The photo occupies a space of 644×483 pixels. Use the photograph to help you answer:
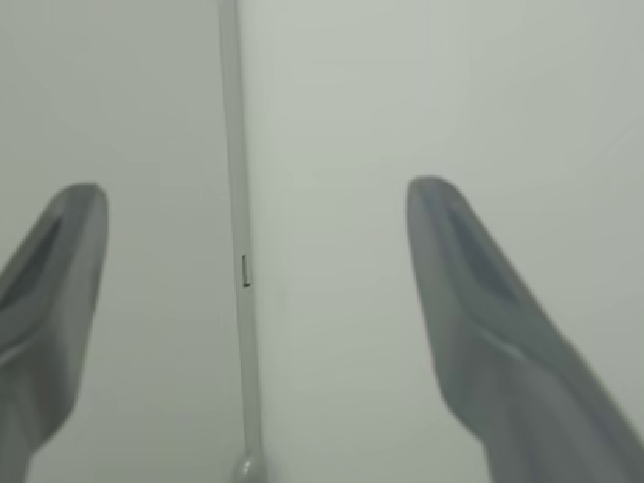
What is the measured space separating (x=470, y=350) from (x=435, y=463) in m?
0.752

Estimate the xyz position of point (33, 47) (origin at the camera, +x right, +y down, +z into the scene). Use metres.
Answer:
(-0.222, -0.149, 0.559)

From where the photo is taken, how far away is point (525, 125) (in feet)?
2.174

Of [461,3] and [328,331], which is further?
[328,331]

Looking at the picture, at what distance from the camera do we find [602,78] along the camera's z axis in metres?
0.621

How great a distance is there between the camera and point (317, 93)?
29.66 inches

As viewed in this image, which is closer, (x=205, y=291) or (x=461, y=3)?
(x=461, y=3)

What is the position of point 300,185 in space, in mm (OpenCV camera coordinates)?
(-22, -60, 791)

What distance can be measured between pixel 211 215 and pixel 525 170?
312 mm

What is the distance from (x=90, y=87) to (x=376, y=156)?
0.919 ft

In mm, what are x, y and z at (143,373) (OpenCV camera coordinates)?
(-167, 122, 719)

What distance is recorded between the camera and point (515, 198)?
26.90 inches

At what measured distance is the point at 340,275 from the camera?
79.6cm

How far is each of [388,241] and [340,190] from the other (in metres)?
0.071

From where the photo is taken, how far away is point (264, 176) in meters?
0.809

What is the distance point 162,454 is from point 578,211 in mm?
452

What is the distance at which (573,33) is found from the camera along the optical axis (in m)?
0.622

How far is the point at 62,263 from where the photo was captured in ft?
0.298

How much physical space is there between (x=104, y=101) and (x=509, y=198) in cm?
36.7

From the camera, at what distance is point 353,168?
0.756 metres
